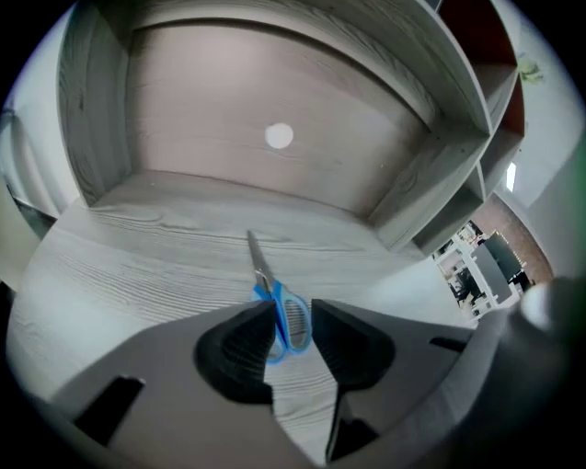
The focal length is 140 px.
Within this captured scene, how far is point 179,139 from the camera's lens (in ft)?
0.453

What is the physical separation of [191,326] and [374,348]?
8.4 centimetres

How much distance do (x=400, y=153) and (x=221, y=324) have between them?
419mm

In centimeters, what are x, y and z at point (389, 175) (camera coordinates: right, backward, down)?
(24.5, -29.1, -15.1)

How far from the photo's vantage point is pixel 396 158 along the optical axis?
0.846ft

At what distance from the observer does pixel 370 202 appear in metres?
0.350

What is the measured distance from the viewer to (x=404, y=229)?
0.877 feet

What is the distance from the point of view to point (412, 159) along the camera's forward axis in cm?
25.9

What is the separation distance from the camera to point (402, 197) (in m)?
0.281

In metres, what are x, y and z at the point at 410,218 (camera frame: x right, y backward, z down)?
(0.266, -0.254, -0.036)

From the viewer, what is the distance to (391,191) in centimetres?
32.0

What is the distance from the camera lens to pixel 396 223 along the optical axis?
29.0 centimetres

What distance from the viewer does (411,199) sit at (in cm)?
25.4

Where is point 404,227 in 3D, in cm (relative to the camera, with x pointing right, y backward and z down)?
(25.8, -26.8, -1.6)
